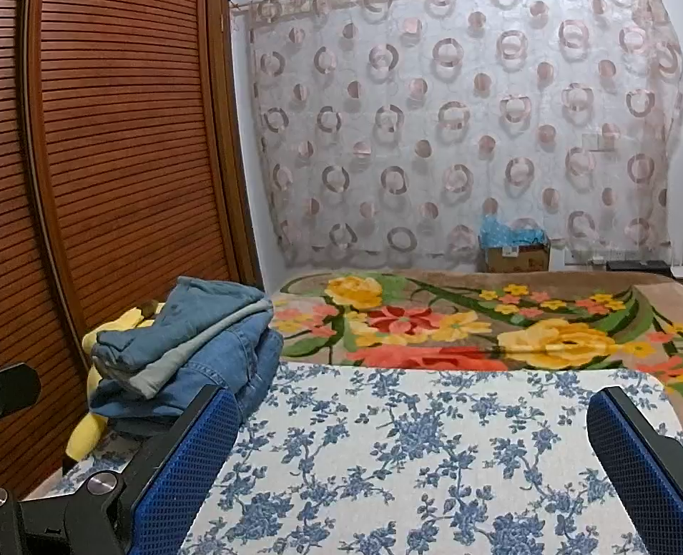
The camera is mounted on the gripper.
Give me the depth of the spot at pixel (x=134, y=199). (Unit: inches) 44.8 inches
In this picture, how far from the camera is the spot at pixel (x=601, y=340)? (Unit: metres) 1.030 metres
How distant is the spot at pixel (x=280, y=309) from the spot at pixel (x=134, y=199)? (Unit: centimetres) 58.0 centimetres
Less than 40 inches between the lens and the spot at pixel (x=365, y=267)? no
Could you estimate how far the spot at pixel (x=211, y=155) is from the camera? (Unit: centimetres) 143.5 centimetres
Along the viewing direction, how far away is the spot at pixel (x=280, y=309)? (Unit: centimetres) 144.8 centimetres
